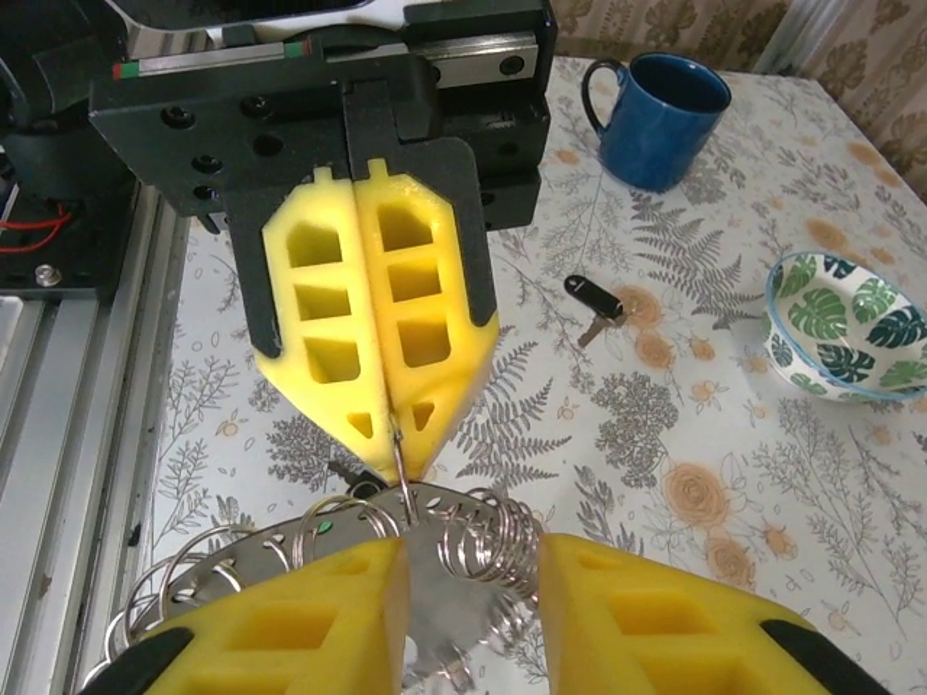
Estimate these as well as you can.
### The small dark key located at 581,288 left of the gripper?
nope

### Is the gripper going to be short of the small dark key located at 581,288 even after moving 62 cm in the direction it points?
nope

